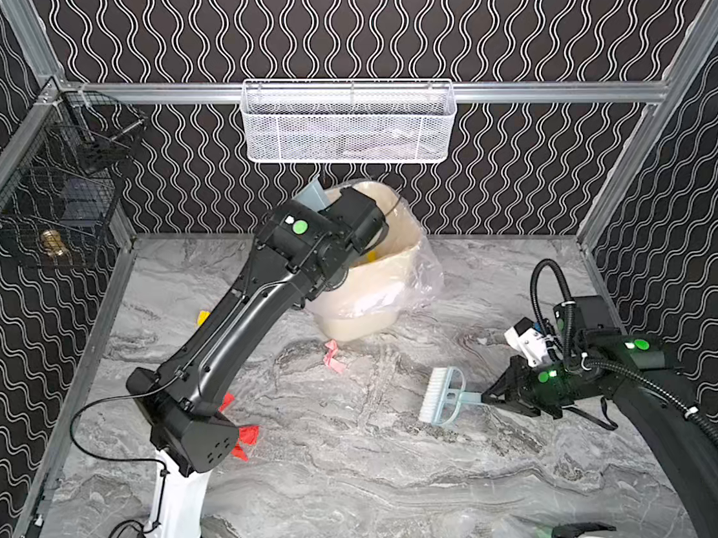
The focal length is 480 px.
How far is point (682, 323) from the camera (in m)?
0.918
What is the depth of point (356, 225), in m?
0.572
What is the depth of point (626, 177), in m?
1.086
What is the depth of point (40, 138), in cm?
84.6
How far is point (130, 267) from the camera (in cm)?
117.7
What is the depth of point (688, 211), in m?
1.255
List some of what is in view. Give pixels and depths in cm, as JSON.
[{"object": "pink paper scrap near bin", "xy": [335, 365], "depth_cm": 98.5}, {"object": "black wire side basket", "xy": [58, 203], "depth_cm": 94.3}, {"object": "brass object in basket", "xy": [52, 243], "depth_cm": 83.4}]
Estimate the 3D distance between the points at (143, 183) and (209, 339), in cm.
79.9
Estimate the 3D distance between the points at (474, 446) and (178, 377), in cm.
62.6
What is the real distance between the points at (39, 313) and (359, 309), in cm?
60.0
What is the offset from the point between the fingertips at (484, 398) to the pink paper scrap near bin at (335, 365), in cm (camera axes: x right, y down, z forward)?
-23.6, -2.0, 21.4
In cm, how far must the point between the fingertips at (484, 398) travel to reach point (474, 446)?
17.3
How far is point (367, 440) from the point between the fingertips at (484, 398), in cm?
24.5
